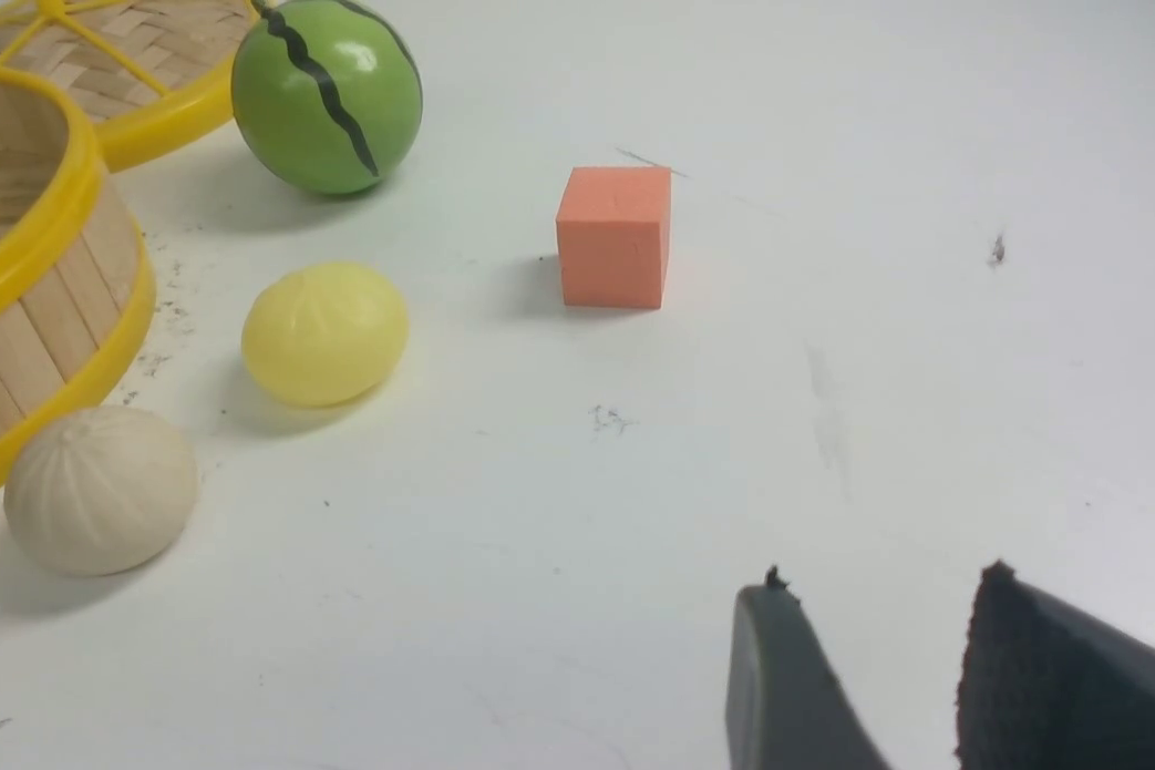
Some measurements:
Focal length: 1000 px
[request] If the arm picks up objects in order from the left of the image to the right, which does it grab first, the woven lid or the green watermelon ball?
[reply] The woven lid
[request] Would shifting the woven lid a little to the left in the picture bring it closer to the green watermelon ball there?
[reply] No
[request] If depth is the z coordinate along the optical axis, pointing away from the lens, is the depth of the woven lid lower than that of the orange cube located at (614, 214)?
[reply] No
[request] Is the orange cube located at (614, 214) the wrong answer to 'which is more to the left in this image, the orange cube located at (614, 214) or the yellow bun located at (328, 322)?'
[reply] Yes
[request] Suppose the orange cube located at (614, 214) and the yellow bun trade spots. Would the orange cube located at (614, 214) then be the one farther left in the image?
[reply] Yes
